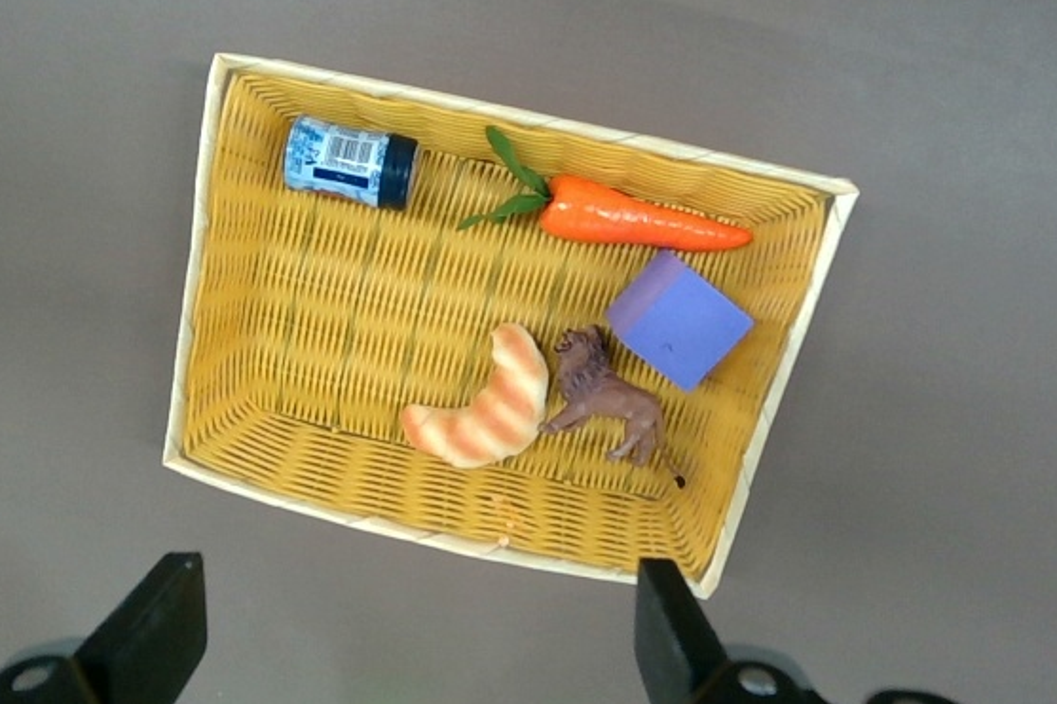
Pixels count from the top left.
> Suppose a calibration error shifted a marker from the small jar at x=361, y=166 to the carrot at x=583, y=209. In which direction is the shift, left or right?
right
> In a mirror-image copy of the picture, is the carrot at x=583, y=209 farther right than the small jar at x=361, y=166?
no
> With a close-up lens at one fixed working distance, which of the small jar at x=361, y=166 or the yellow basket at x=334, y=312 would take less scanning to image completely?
the small jar
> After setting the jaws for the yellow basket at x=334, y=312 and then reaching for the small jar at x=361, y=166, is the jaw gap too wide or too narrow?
too wide
